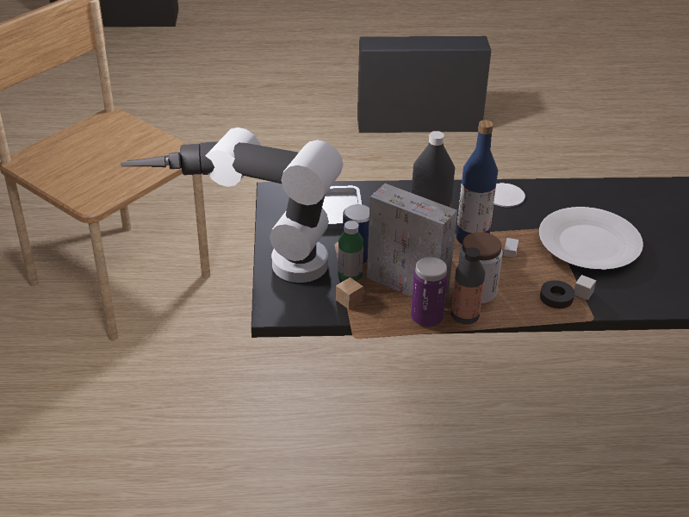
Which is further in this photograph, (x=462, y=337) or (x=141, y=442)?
(x=462, y=337)

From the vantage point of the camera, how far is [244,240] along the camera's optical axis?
3.355 m

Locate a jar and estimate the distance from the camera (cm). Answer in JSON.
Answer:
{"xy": [429, 291], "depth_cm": 200.1}

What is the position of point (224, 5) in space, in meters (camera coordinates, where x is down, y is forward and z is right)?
(-1.203, 4.785, -0.572)

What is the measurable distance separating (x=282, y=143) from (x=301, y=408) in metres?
1.371

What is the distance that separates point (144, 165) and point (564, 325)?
0.959 meters

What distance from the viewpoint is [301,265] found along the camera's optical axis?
7.090 feet

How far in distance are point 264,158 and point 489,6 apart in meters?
3.018

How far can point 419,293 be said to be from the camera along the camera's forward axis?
2.014 metres

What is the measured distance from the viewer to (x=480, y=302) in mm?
2054

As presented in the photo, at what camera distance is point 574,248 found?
2.274 metres

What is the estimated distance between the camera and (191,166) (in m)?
2.220

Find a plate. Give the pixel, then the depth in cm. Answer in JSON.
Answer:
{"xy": [591, 238], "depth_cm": 230.6}

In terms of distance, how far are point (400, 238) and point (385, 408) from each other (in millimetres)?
841

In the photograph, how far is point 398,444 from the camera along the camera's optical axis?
2674 millimetres

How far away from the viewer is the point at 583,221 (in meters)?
2.350

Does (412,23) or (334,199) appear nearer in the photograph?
(334,199)

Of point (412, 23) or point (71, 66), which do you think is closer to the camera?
point (71, 66)

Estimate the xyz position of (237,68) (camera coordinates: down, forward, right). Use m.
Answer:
(-0.812, 4.296, -0.458)
